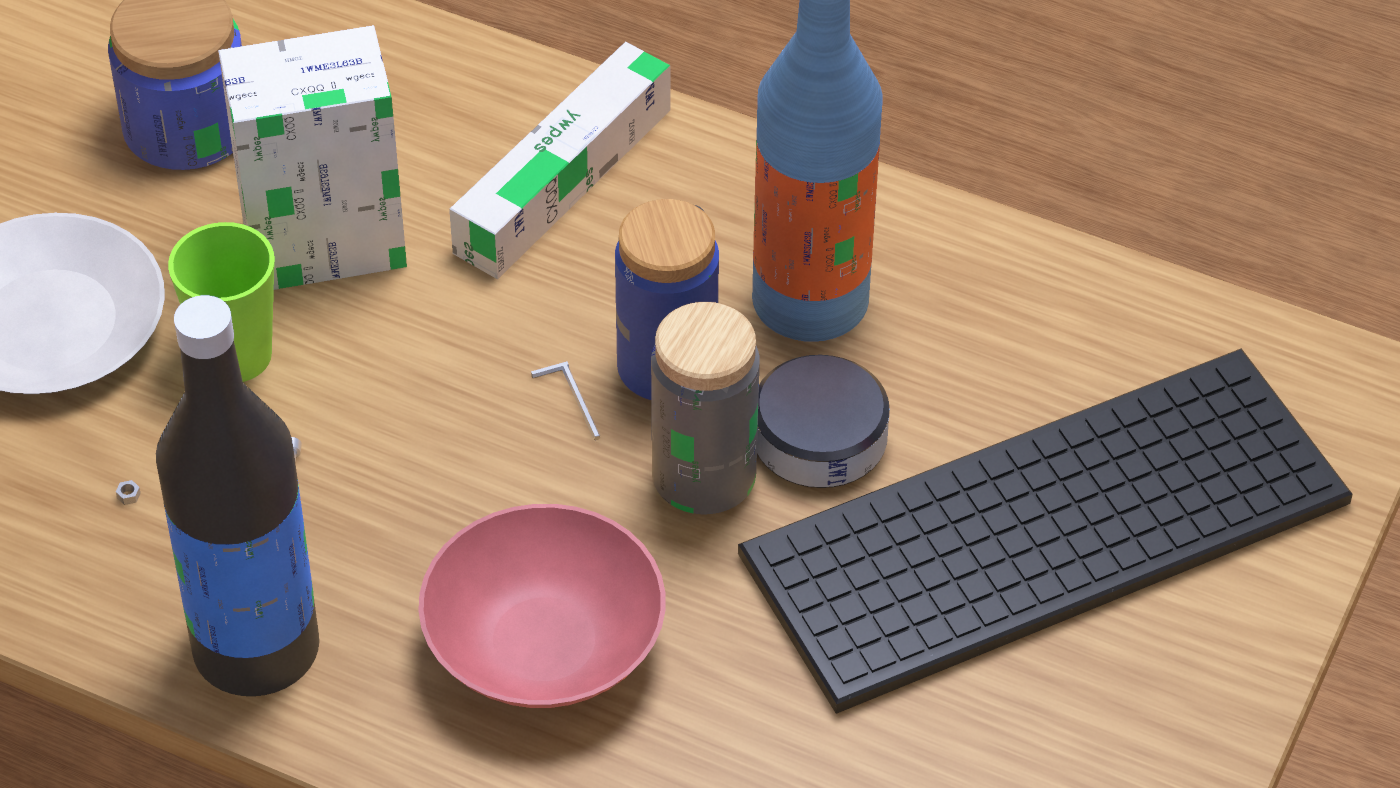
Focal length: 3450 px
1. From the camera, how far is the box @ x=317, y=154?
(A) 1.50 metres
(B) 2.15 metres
(B) 2.15 metres
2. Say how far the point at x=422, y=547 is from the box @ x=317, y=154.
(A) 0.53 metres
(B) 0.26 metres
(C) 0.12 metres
(B) 0.26 metres
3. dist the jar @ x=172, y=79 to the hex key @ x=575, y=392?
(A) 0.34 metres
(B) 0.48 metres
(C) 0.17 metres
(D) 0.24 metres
(A) 0.34 metres
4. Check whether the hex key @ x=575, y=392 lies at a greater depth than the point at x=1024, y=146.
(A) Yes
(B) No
(B) No
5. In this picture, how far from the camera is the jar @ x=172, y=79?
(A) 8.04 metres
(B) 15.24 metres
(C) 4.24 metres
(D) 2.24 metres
(D) 2.24 metres
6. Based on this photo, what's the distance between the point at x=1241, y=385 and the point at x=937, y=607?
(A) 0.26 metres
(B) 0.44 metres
(A) 0.26 metres
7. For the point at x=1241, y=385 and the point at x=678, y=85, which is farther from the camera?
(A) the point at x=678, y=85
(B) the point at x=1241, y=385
(A) the point at x=678, y=85
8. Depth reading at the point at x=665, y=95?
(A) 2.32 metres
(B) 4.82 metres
(A) 2.32 metres
